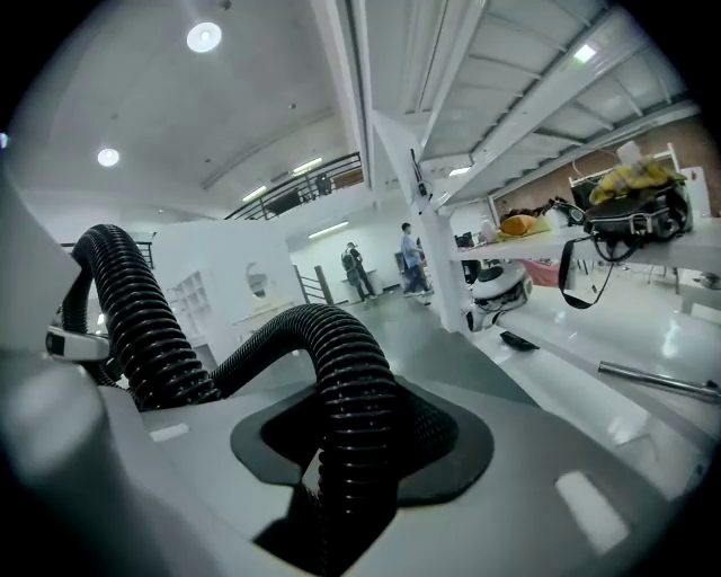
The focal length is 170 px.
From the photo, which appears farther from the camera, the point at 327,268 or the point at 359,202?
the point at 327,268

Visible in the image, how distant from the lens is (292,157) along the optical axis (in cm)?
531.5

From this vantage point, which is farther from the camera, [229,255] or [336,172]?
[336,172]

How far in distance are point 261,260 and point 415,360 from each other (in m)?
2.657

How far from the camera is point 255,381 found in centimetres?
179.2

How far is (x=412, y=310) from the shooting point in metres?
2.585

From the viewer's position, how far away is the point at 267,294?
2.605m

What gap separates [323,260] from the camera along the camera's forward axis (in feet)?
16.734

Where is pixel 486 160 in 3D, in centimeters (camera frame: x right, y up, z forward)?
(54.1, 57.2, 52.3)

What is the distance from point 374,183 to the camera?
3019mm

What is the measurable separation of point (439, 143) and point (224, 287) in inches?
140.52

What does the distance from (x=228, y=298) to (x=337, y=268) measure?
3.129 m

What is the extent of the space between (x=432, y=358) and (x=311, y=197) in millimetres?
4582

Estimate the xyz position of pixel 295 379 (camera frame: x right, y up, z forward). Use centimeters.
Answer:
(-68.8, -91.3, 163.4)

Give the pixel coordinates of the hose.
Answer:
(349, 394)

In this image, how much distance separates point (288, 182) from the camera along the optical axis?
382.1 cm

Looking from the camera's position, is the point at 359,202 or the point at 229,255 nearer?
the point at 229,255

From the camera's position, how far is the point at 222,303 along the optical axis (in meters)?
2.603
